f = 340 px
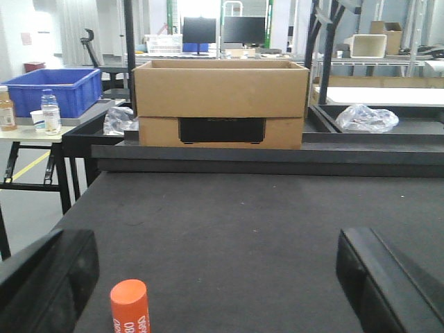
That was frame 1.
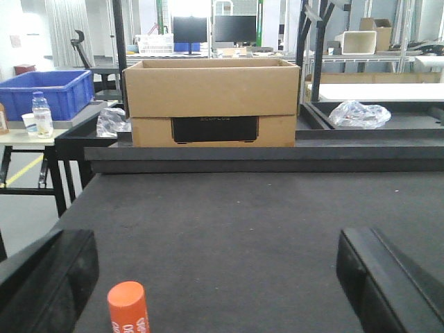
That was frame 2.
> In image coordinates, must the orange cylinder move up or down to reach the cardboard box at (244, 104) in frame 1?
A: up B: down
A
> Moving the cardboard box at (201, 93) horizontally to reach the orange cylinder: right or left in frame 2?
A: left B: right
A
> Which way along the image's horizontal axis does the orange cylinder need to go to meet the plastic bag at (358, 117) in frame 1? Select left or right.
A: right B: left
A
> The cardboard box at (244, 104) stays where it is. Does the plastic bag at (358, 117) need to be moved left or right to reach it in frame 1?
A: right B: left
B
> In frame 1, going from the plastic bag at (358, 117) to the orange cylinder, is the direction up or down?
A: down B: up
A
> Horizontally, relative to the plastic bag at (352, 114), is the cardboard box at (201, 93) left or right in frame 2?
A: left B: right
A
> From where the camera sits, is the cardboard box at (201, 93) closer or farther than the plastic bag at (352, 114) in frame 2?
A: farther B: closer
B
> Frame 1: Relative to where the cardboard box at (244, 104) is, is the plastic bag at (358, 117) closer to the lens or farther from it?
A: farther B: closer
A
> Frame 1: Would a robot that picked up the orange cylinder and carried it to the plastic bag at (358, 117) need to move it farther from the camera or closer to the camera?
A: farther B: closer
A
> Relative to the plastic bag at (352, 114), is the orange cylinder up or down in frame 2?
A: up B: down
B
